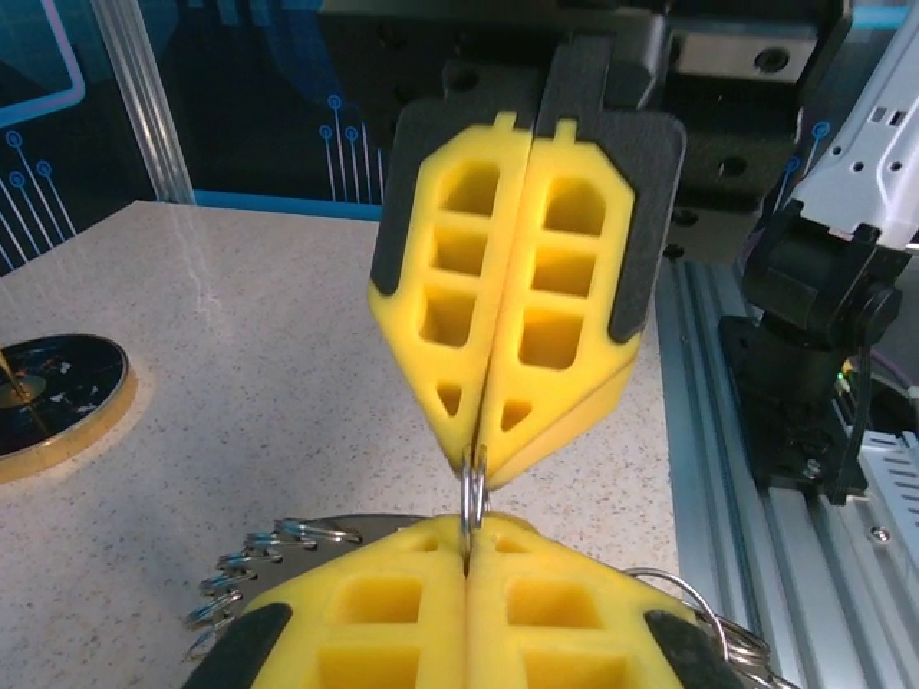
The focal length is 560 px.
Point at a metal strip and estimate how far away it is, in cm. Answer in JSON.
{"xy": [135, 71], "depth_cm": 72.3}
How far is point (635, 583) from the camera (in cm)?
6.9
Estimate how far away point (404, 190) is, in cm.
10.4
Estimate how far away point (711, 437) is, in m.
0.41
